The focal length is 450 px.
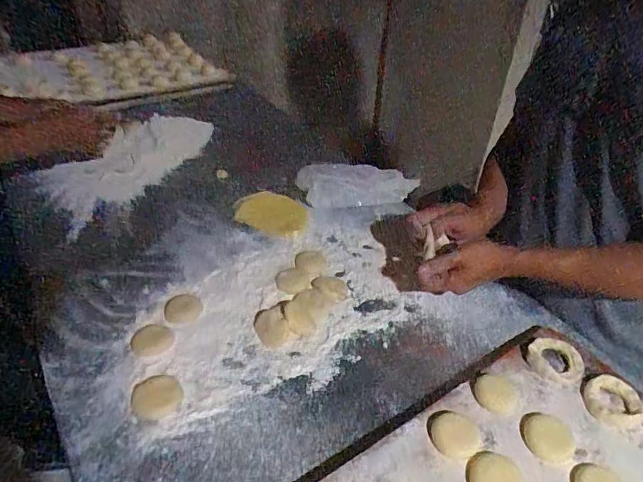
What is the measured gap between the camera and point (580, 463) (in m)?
0.467

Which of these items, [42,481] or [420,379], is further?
[420,379]

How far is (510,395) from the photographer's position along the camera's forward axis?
0.537m

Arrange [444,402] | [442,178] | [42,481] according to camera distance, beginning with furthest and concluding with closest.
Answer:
1. [442,178]
2. [444,402]
3. [42,481]

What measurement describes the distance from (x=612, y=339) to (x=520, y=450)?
0.990 ft

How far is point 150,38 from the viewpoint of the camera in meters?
1.121

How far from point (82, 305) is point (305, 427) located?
0.366m

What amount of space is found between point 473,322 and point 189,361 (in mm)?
397

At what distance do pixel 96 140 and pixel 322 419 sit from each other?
722mm

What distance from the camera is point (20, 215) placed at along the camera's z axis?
746 mm

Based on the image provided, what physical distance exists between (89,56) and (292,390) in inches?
41.15

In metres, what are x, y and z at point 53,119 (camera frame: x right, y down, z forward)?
(-0.500, -0.229, 0.888)

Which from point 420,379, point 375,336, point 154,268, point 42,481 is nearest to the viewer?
point 42,481

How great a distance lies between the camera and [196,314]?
0.636m

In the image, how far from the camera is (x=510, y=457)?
470mm

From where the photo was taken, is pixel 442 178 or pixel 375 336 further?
pixel 442 178

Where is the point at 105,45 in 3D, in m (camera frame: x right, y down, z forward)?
(-0.553, -0.504, 1.206)

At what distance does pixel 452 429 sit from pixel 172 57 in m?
1.012

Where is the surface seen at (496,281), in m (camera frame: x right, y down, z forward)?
(0.274, 0.064, 0.673)

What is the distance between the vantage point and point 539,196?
61.6 centimetres

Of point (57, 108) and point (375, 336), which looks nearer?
point (375, 336)

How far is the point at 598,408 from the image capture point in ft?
1.707

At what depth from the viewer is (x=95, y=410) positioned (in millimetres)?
528
